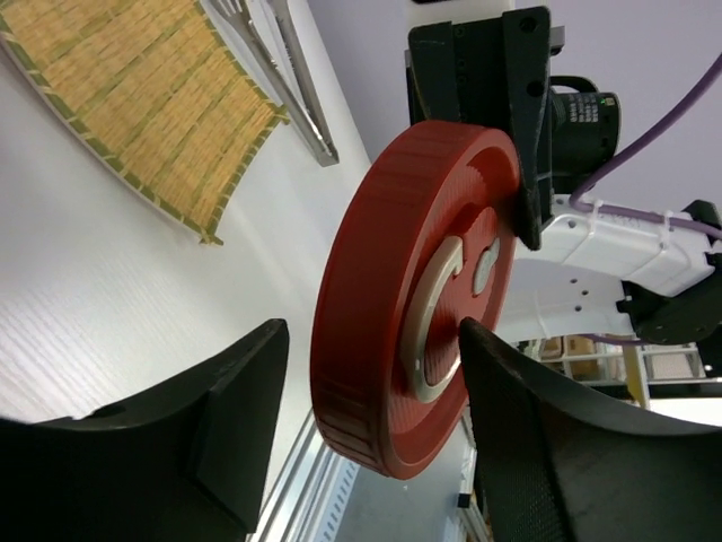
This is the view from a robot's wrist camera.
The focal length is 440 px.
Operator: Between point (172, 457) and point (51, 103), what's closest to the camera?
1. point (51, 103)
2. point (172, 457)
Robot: 2
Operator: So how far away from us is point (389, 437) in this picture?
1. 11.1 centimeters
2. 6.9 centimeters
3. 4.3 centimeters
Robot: 1
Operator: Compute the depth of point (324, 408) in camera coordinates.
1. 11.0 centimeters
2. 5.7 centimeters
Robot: 1
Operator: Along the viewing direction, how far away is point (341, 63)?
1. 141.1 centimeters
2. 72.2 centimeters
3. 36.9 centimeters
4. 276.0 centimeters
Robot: 2
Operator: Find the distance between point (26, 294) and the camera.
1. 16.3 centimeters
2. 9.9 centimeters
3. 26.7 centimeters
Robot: 3
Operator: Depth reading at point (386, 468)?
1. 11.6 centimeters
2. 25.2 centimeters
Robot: 1
